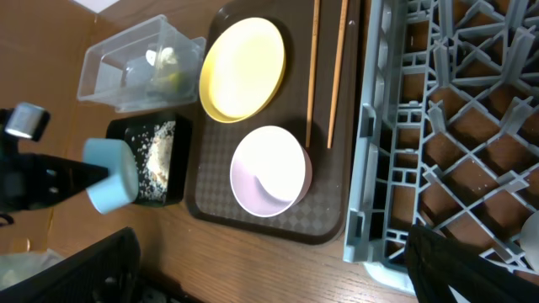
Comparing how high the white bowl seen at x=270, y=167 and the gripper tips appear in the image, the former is higher.
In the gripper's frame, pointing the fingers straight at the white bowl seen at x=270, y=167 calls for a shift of 0.1 inches right and 4.6 inches down.
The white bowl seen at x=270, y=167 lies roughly 11.9 inches from the fingertips.
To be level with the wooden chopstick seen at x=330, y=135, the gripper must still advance 10.4 inches.
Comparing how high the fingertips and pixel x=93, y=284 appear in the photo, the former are higher.
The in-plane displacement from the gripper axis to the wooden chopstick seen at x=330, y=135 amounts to 3.2 inches right and 2.4 inches down.
